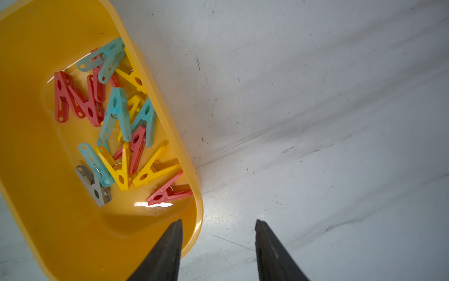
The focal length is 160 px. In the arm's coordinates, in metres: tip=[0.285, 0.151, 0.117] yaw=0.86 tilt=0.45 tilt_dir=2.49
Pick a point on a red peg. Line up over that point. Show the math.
Red peg: at (64, 100)
Going straight down, the gripper lands at: (223, 182)
Error right in the picture ~ -0.198 m
Error up in the picture ~ 0.095 m
Picture right, in the arm's axes = (cos(yaw), sin(yaw)) = (cos(0.86), sin(0.86)) = (0.652, 0.758)
Picture up, in the arm's axes = (-sin(yaw), cos(yaw)) = (-0.758, 0.652)
Move = error right * picture right + error up * picture up = -0.198 * (0.652, 0.758) + 0.095 * (-0.758, 0.652) = (-0.201, -0.088) m
Goal = tip + move = (0.285, 0.151) + (-0.201, -0.088) = (0.084, 0.063) m
Length of the move = sqrt((-0.201)**2 + (-0.088)**2) = 0.219 m
Lined up before moving (within 0.02 m)? 0.219 >= 0.02, so no
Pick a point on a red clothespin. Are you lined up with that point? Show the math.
Red clothespin: at (164, 194)
Going straight down, the gripper lands at: (223, 182)
Error right in the picture ~ -0.070 m
Error up in the picture ~ -0.012 m
Picture right, in the arm's axes = (cos(yaw), sin(yaw)) = (cos(0.86), sin(0.86)) = (0.652, 0.758)
Picture up, in the arm's axes = (-sin(yaw), cos(yaw)) = (-0.758, 0.652)
Move = error right * picture right + error up * picture up = -0.070 * (0.652, 0.758) + (-0.012) * (-0.758, 0.652) = (-0.037, -0.061) m
Goal = tip + move = (0.285, 0.151) + (-0.037, -0.061) = (0.248, 0.090) m
Length of the move = sqrt((-0.037)**2 + (-0.061)**2) = 0.071 m
Lined up (within 0.02 m)? 0.071 >= 0.02, so no
